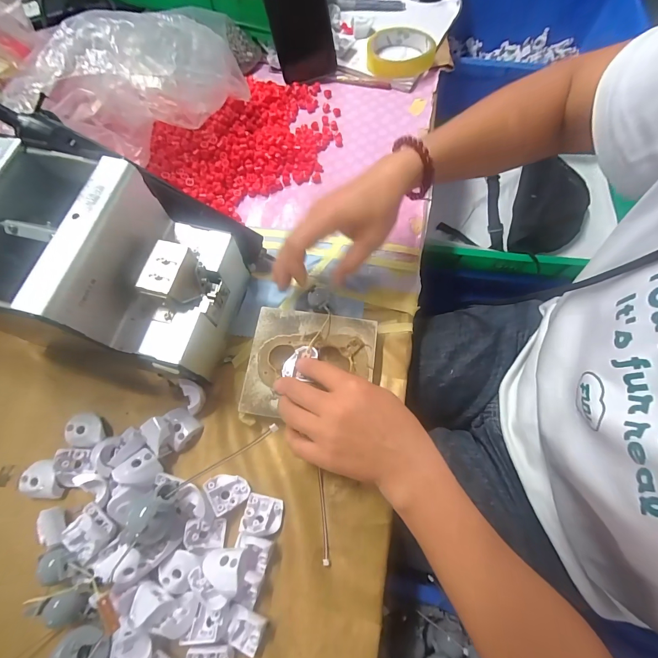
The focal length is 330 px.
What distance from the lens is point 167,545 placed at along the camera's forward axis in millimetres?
262

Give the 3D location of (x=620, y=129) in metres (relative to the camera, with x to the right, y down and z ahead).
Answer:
(0.212, -0.144, 0.241)

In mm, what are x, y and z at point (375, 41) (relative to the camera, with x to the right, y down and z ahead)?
(67, -419, 492)

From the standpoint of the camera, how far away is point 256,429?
310mm

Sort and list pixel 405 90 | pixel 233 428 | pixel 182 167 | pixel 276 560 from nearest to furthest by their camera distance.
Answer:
pixel 276 560
pixel 233 428
pixel 182 167
pixel 405 90

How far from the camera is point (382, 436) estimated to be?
0.23 m

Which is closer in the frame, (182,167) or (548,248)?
(182,167)

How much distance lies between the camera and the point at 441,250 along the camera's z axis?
645 mm

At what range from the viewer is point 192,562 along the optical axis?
0.850ft

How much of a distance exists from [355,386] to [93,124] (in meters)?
0.39

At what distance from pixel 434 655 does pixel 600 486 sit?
31.4 cm

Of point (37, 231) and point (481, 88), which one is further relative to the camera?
point (481, 88)

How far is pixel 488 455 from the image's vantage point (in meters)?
0.36

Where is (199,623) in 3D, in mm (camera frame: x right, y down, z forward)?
(-98, 223, 248)

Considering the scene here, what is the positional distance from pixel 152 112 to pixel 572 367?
0.51 metres

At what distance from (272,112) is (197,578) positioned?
0.52 metres

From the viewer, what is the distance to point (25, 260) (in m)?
0.30

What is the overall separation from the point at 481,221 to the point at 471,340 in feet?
1.58

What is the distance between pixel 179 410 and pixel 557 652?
320 mm

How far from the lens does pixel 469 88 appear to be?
2.489 feet

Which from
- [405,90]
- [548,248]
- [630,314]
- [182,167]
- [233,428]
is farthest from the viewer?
[548,248]

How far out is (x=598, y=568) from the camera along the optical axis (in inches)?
10.77
